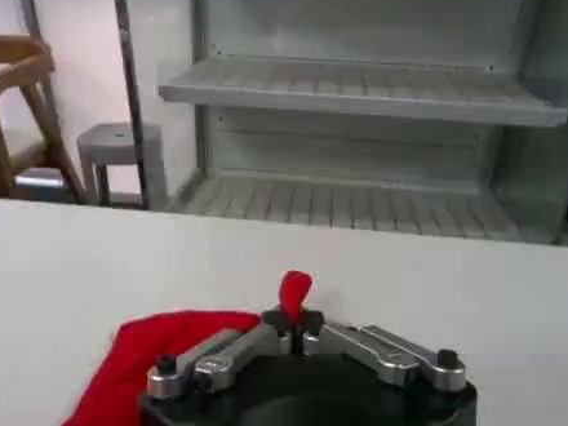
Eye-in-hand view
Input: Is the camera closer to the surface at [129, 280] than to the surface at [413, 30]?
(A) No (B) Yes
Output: (B)
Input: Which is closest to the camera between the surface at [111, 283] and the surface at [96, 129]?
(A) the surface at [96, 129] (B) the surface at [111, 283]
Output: (B)
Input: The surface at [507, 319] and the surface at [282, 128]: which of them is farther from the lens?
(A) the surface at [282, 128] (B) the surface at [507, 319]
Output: (A)
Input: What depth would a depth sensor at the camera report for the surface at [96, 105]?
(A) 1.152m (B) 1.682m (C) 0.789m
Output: (B)
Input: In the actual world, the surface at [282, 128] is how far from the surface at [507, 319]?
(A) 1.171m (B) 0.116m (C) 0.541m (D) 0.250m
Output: (A)
